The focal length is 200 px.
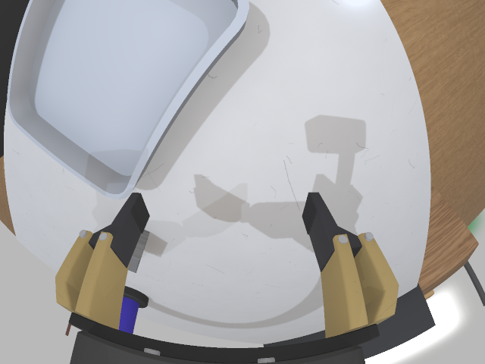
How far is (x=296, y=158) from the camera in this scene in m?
0.158

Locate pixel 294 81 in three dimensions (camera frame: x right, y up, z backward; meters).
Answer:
(0.036, 0.070, -0.122)

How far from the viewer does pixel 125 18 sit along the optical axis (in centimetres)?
8.4

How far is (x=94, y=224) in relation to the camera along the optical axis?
0.207 metres

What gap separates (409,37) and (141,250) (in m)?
1.534

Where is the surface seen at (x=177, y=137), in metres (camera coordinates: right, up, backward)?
(-0.051, 0.035, -0.145)

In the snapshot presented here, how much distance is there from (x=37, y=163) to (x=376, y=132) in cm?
37.5

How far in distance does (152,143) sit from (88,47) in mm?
100

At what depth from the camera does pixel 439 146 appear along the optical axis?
1.072 meters

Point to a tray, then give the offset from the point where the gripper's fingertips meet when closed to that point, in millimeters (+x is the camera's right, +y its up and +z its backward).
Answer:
[113, 78], offset (-84, 91, 2)

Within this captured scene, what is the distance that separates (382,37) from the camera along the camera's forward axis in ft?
0.309

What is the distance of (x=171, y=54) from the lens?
105 millimetres

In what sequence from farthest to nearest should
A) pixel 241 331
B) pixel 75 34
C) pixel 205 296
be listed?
pixel 241 331 > pixel 205 296 > pixel 75 34

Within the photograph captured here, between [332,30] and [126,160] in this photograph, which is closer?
[332,30]

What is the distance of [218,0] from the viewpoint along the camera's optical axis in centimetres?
8.5

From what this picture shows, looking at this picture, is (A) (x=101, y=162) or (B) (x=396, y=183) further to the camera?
(B) (x=396, y=183)

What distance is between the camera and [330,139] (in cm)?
14.8

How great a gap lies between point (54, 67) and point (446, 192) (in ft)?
9.439
